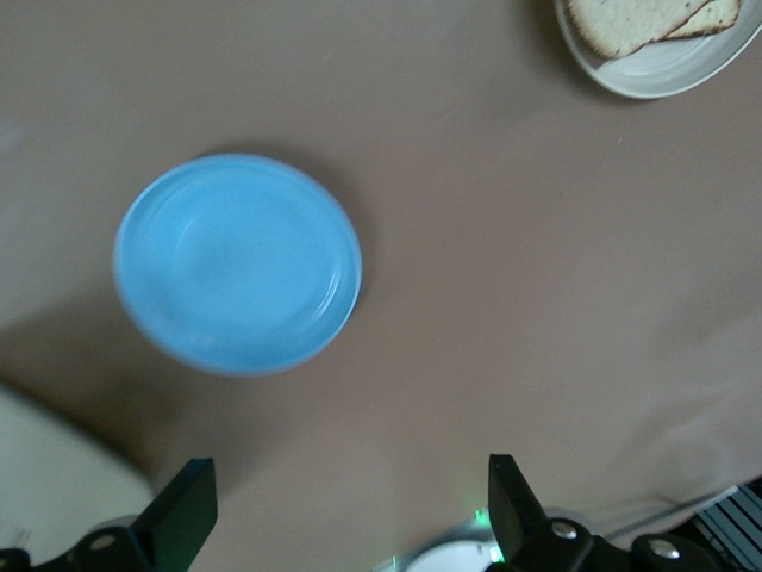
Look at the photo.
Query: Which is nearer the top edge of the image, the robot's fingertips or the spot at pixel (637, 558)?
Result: the robot's fingertips
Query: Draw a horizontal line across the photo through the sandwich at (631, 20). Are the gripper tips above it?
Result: no
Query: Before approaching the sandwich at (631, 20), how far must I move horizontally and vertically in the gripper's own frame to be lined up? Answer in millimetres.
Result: 206 to the right and 259 up
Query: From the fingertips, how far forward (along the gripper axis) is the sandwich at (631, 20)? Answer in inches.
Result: 8.8
